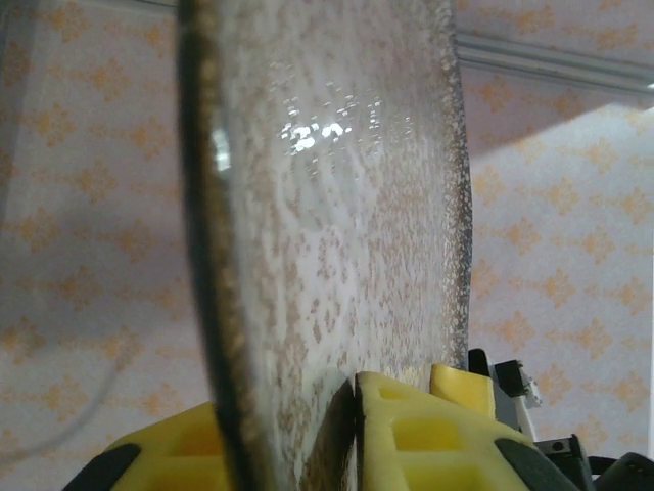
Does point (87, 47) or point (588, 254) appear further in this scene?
point (588, 254)

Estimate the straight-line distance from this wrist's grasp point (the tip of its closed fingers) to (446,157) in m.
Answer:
0.168

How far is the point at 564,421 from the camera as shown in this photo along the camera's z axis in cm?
59.3

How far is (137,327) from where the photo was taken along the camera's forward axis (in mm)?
530

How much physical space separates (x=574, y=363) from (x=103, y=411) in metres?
0.672

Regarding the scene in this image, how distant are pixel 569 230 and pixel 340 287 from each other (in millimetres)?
640

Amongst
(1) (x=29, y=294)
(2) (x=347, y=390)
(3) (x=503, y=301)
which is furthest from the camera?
(3) (x=503, y=301)

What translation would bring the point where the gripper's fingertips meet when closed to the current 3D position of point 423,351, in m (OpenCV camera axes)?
(0.045, 0.013, 0.089)

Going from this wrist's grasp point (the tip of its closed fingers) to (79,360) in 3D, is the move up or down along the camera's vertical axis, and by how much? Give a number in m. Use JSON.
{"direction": "down", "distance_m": 0.114}

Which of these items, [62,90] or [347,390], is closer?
[347,390]

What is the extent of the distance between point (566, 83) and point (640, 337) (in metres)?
0.410

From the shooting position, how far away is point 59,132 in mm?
530

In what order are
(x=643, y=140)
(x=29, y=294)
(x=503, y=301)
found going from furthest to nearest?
(x=643, y=140)
(x=503, y=301)
(x=29, y=294)

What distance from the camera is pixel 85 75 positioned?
0.538 metres

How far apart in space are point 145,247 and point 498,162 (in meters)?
0.526

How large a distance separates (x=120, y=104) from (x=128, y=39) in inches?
3.64

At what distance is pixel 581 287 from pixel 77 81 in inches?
30.93

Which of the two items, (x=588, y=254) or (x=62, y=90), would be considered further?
(x=588, y=254)

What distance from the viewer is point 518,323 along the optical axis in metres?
0.596

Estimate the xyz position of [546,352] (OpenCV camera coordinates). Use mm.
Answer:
(336, 158, 597)

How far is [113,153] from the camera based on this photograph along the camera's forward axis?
0.538 metres

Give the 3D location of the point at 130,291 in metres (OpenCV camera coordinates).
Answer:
(-0.255, 0.059, 0.531)

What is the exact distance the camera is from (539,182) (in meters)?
0.615

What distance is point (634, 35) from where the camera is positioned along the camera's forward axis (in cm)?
54.8

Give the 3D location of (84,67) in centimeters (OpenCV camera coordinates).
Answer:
(-32.2, -24.3, 53.8)

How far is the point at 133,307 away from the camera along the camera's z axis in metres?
0.531

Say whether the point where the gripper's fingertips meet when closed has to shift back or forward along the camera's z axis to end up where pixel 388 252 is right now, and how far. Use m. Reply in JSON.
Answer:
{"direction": "forward", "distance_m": 0.046}
